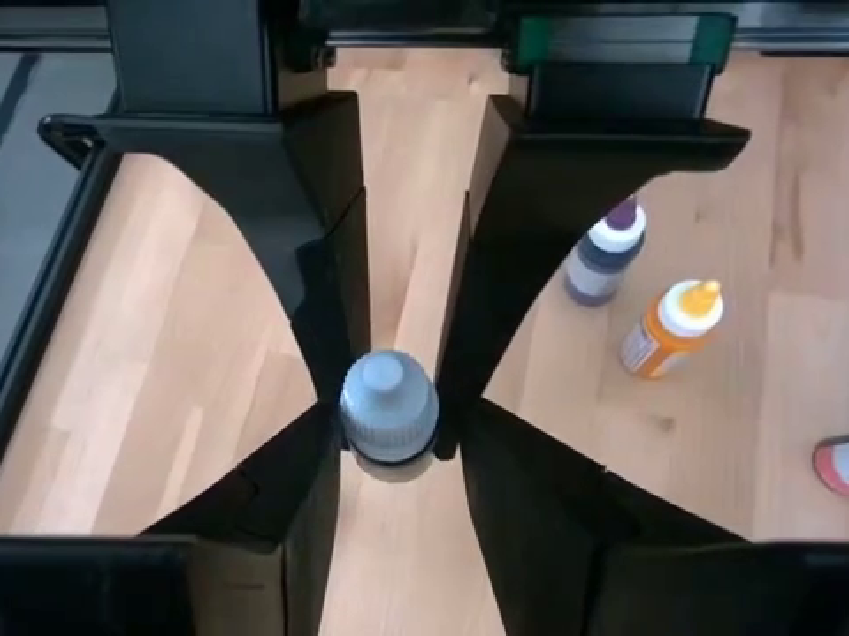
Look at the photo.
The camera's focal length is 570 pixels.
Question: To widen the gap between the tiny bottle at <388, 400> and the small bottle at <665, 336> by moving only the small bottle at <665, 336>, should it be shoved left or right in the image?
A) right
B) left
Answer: A

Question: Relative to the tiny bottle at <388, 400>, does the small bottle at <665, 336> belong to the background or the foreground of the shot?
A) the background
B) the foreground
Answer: A

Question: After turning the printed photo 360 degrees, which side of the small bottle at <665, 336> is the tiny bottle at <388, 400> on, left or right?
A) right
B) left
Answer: B

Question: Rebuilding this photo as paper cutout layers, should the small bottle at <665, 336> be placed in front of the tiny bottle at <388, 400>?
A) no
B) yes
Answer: A

